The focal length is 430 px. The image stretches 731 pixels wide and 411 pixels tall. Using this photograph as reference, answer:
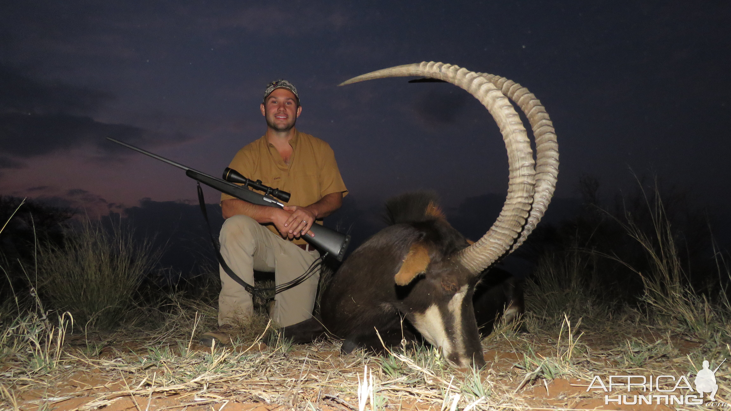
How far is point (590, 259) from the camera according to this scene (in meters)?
8.10

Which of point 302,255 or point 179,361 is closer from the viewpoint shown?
point 179,361

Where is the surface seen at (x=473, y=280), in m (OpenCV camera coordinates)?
(0.75, 0.52, 2.95)

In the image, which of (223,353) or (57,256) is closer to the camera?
(223,353)

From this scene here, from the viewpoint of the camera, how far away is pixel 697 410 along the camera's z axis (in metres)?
1.95

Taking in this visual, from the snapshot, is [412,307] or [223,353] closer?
[223,353]

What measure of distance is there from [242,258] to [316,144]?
1.61m

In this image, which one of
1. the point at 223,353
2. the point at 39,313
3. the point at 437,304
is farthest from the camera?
the point at 39,313

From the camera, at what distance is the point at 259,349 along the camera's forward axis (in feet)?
10.3

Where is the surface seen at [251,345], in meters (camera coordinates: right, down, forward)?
(-0.75, 0.92, 2.80)

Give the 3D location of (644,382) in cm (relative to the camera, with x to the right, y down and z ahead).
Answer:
(154, 98, 235)

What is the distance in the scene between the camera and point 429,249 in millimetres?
3035

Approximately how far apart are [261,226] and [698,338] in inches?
149

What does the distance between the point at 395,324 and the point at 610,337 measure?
1982 millimetres

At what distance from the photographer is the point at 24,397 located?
2129 millimetres

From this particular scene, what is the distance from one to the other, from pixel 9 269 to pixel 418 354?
6.43 m

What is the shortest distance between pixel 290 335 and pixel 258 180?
1.52m

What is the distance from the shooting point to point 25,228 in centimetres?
838

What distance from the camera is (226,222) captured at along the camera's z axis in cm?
401

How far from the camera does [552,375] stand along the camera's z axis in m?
2.36

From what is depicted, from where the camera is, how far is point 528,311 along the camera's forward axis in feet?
18.1

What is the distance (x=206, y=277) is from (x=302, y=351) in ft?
12.2

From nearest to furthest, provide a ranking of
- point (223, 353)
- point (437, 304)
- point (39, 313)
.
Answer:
point (223, 353) → point (437, 304) → point (39, 313)
